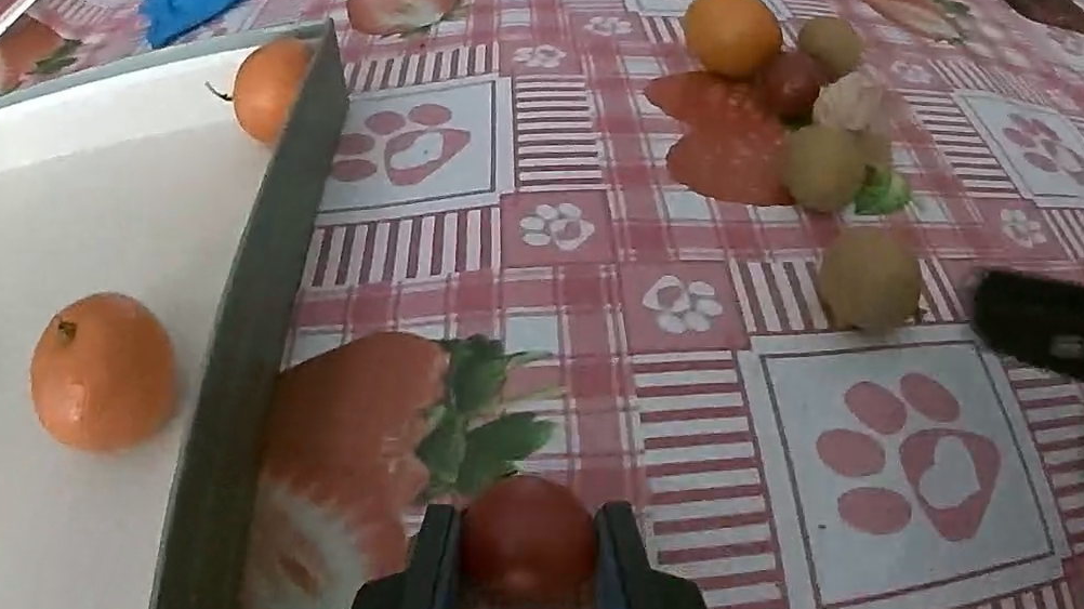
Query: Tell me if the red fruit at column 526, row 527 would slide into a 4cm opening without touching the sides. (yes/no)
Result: Yes
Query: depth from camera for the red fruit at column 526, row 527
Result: 11.0cm
